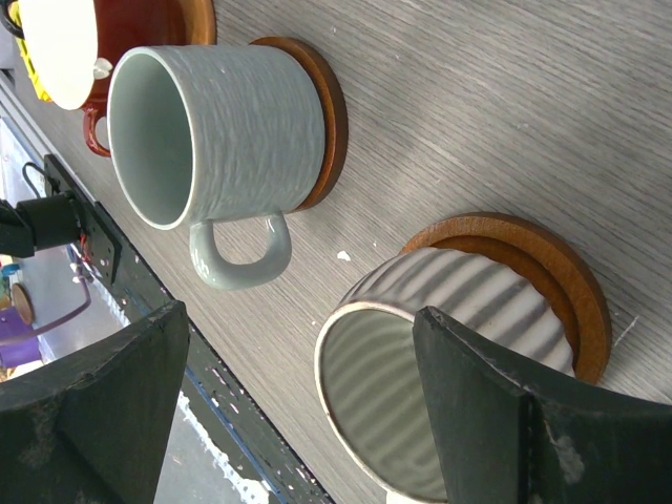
Prompt: Is it the ribbed cup seen at x=490, y=305 or the grey-blue cup seen at x=207, y=117 that's closer to the camera? Format: JSON
Response: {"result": "ribbed cup"}

Prompt: What distance separates the point at x=395, y=296 from the camera? Report lengths in inches. Format: JSON
Response: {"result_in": 6.6}

Prompt: Which is the more faraway one, the point at x=381, y=185 or the point at x=607, y=369? Format: JSON
Response: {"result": "point at x=381, y=185"}

Prompt: Depth to the point at x=536, y=288, please. Report lengths in inches. Format: JSON
Response: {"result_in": 7.6}

Prompt: camera to the point at x=275, y=224 distance pls
Report lengths in inches. Format: JSON
Response: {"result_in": 10.8}

Prompt: Distance from the point at x=395, y=296 to the point at x=381, y=185? Report lengths in inches. Format: JSON
Response: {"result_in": 4.2}

